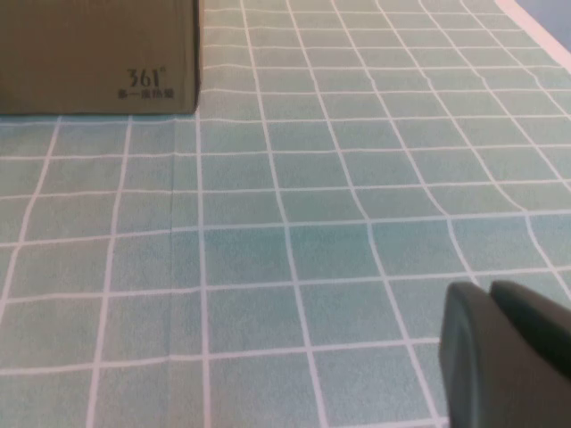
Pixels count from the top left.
<question>What's the z-distance of the spot at pixel (447, 135) from the camera, in inches?</question>
<answer>16.0 inches</answer>
<question>What's the z-distance of the spot at pixel (465, 347) from the camera, in inches?</question>
<answer>3.6 inches</answer>
<question>What's the z-distance of the spot at pixel (128, 305) from the camera, in inches?</question>
<answer>10.7 inches</answer>
<question>What's the z-distance of the spot at pixel (505, 110) from the camera, in inches?</question>
<answer>17.2 inches</answer>
